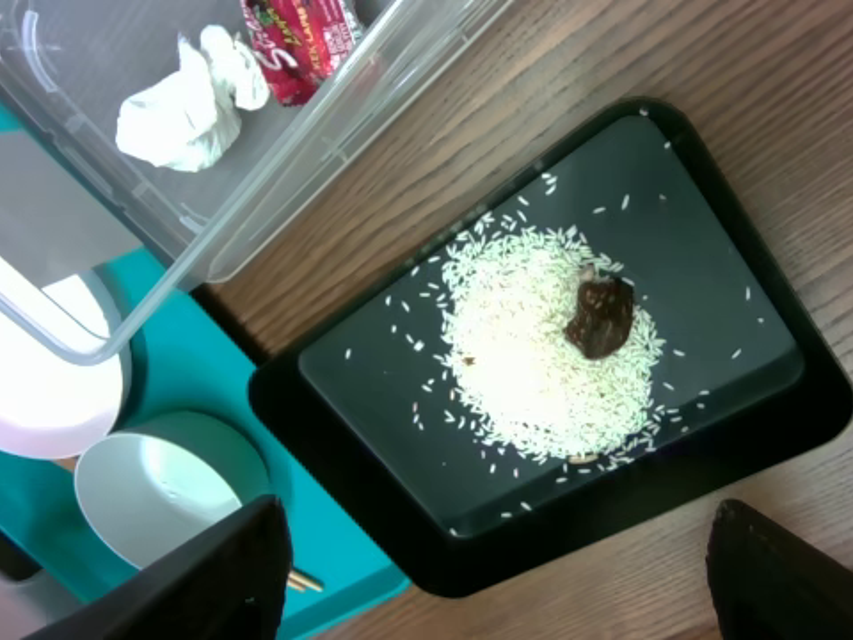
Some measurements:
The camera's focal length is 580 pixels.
Getting the TCP in line with the red wrapper takes 3.4 in left and 3.2 in up.
In this image, the bowl at (171, 472) sits on the gripper's left.
